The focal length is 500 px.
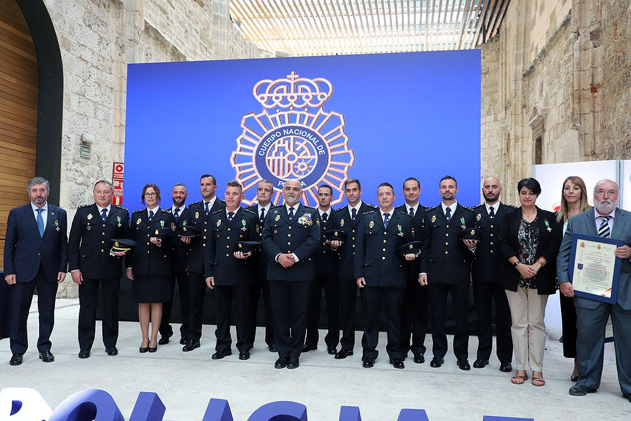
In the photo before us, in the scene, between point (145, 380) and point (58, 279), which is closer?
point (145, 380)

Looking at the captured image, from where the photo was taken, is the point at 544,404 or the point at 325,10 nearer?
the point at 544,404

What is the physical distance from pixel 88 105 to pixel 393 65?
4.72m

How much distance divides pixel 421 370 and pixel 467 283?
83cm

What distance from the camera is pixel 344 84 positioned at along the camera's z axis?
6910mm

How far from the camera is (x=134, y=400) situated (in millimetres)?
3355

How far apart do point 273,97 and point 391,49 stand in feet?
34.9

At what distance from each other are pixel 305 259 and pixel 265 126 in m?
3.19

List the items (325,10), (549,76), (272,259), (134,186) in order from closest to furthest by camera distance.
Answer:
(272,259) → (134,186) → (549,76) → (325,10)

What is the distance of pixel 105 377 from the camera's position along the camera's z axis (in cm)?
391

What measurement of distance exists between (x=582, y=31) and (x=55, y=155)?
24.4 feet

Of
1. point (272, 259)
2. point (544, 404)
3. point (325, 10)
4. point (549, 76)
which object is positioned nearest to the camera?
point (544, 404)

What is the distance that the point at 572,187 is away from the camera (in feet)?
12.9

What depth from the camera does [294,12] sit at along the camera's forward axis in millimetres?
13836

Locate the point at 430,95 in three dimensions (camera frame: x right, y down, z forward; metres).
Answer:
(1.54, -1.53, 6.75)

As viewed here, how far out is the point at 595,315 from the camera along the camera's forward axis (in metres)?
3.62

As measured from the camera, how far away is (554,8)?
9.42m

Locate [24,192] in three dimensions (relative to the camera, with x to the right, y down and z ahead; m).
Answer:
(-4.18, -0.25, 7.25)

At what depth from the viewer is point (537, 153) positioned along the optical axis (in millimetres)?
11031

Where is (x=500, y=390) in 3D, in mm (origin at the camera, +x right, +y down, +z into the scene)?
(1355, 1316, 3695)

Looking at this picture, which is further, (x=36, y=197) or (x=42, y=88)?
(x=42, y=88)

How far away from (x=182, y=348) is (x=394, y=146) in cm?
371

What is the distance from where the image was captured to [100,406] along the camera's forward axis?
7.80 feet
